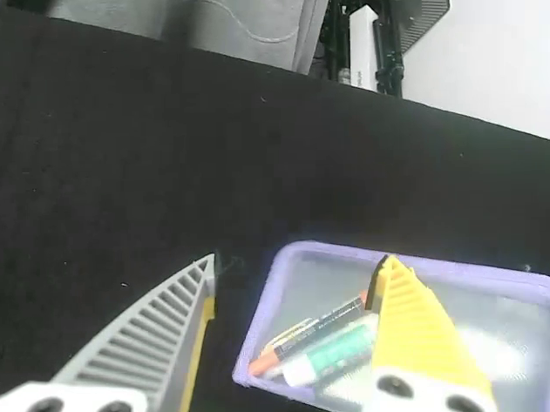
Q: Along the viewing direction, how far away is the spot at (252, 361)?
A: Looks like 30.6 cm.
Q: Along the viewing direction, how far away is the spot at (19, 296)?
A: Looks like 28.5 cm.
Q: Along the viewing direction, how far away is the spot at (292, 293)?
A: Looks like 33.6 cm.
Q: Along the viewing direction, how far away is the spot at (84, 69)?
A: Looks like 35.0 cm.
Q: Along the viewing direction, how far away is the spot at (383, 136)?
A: Looks like 42.0 cm.
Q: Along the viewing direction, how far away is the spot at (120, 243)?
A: Looks like 31.5 cm.
